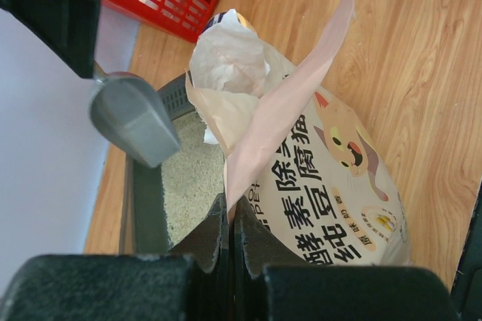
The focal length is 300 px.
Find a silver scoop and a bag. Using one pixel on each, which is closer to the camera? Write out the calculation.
Silver scoop: at (128, 114), depth ≈ 34.9 cm
Bag: at (305, 167), depth ≈ 20.6 cm
Depths: 20.6 < 34.9
Answer: bag
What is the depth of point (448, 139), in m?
0.322
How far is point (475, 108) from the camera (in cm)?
31.1
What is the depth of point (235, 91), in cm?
17.4
